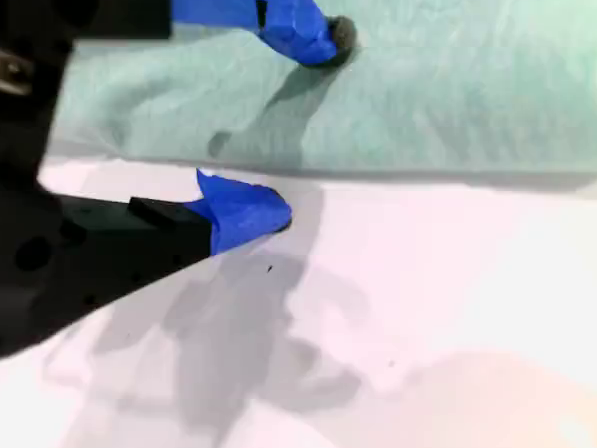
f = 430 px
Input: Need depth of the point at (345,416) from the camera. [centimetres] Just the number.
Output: 11.8
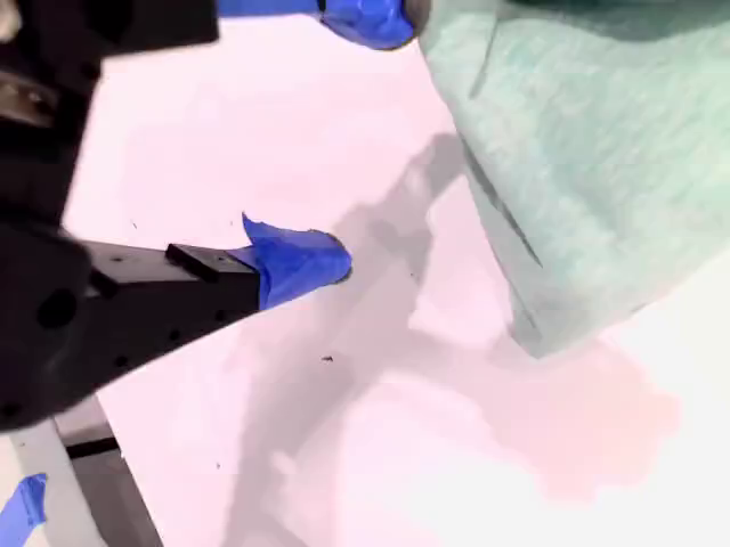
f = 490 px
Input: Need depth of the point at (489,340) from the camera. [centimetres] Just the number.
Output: 15.6
